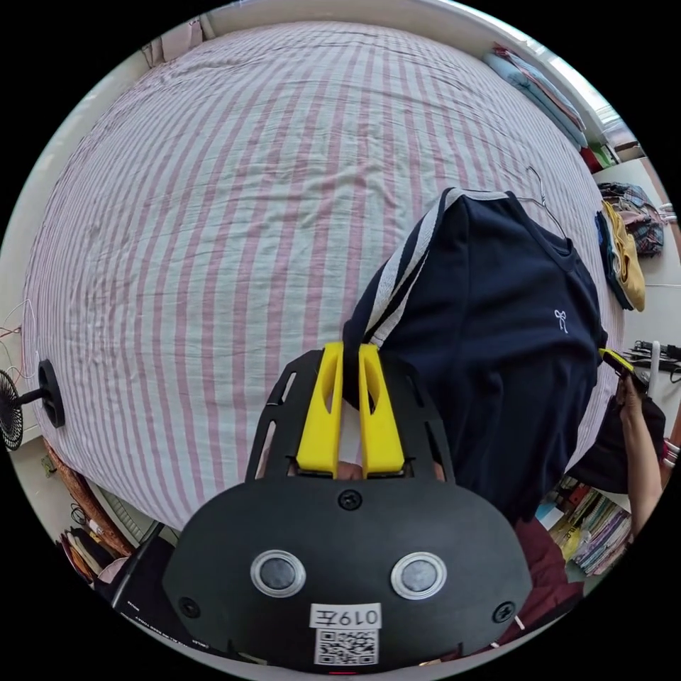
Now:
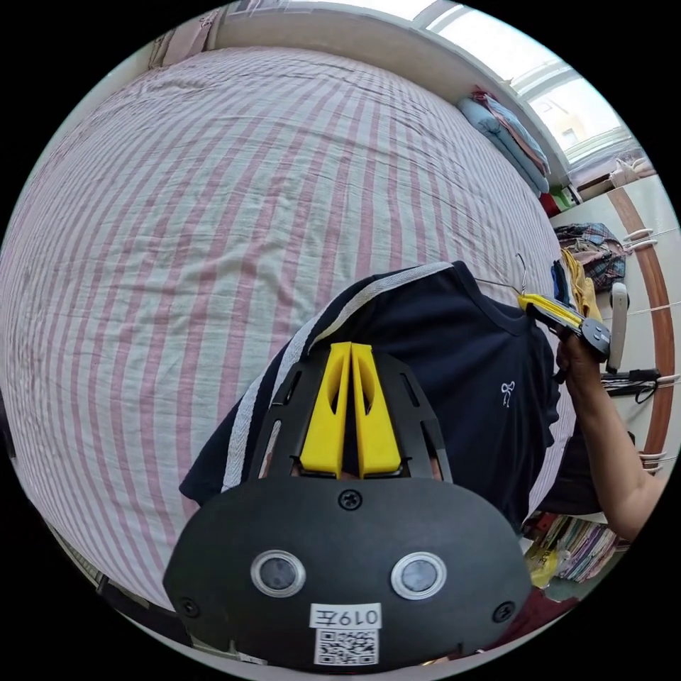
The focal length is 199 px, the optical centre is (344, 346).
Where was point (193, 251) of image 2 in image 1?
[309, 170]
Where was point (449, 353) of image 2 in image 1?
[512, 257]
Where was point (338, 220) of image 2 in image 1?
[416, 154]
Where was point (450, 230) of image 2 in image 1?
[500, 167]
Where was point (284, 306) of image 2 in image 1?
[391, 207]
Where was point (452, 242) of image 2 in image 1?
[503, 176]
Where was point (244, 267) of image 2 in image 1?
[355, 181]
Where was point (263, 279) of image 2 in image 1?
[372, 189]
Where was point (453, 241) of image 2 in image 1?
[504, 176]
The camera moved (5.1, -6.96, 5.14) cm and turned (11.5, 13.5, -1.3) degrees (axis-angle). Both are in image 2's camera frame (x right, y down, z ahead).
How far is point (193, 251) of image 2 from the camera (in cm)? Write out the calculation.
Match in image 1: (309, 170)
Lens distortion: too large to triangulate
Depth by eye ≈ 12.2 cm
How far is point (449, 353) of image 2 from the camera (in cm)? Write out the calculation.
Match in image 1: (512, 257)
Lens distortion: too large to triangulate
Depth by eye ≈ 18.6 cm
